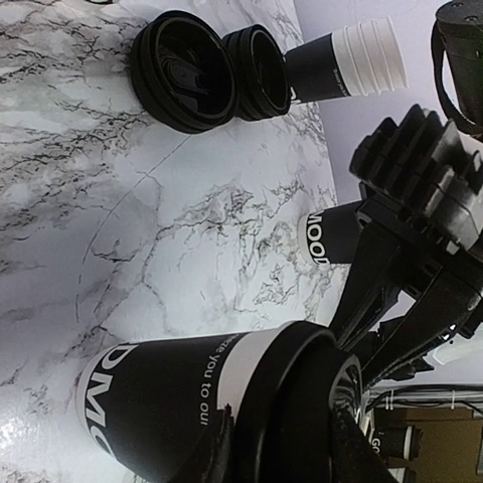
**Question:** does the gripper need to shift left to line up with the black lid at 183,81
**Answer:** Yes

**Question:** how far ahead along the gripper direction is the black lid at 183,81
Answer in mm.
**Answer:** 165

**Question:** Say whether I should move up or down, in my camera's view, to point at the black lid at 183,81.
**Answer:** up

